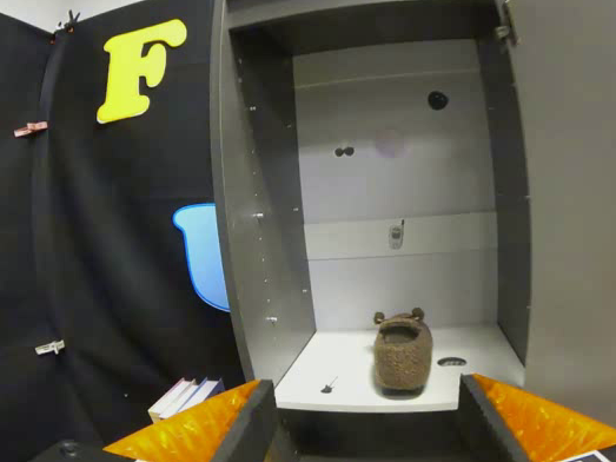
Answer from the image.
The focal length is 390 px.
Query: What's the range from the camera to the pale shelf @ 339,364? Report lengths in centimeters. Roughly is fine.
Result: 53
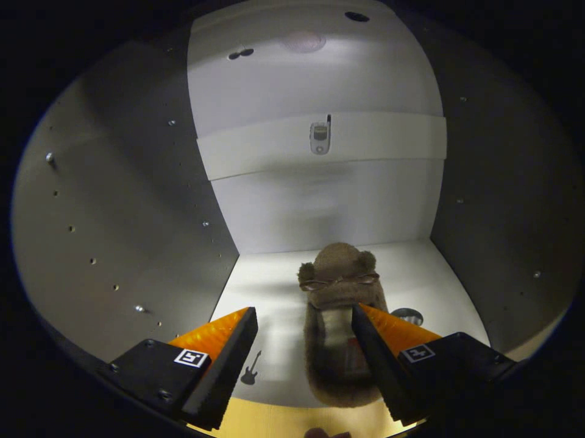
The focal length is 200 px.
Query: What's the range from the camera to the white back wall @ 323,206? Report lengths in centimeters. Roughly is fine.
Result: 28
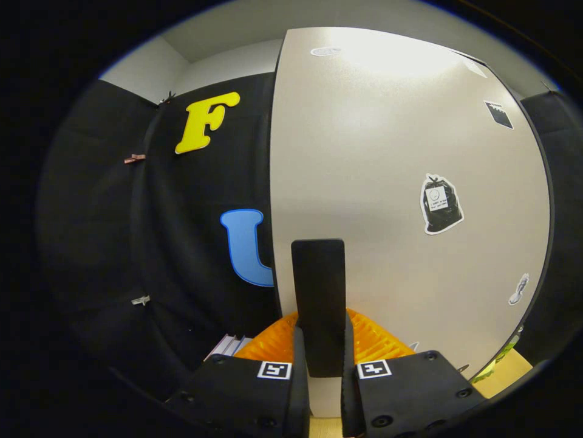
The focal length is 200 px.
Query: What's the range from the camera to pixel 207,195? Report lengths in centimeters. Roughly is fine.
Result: 66
